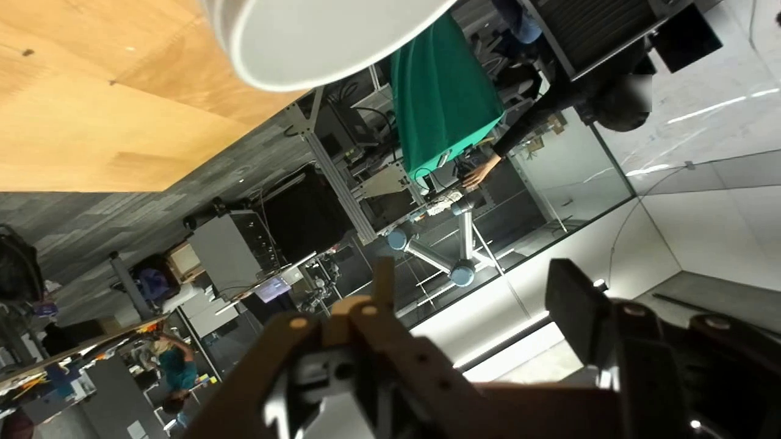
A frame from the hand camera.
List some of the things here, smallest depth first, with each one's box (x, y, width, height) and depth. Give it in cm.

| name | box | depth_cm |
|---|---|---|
| white bowl | [201, 0, 255, 92] | 13.3 |
| black backpack | [0, 224, 45, 78] | 220.6 |
| green cloth | [391, 13, 113, 166] | 221.2 |

